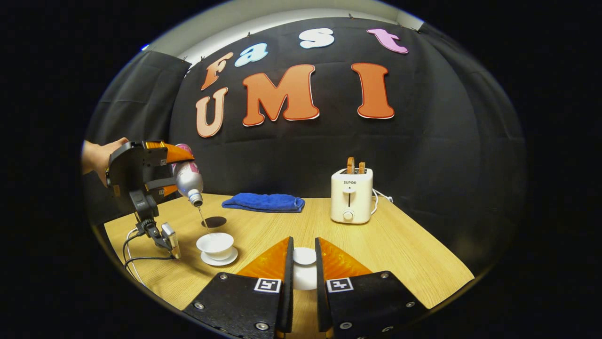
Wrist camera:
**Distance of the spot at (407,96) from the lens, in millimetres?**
406 millimetres

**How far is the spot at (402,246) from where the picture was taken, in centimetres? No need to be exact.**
24 centimetres

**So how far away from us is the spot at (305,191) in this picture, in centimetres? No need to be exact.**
66 centimetres

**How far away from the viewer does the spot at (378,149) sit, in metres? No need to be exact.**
0.52 metres

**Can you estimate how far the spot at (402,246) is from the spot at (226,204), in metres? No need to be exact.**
0.66 metres

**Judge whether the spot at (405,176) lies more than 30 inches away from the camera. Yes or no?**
no

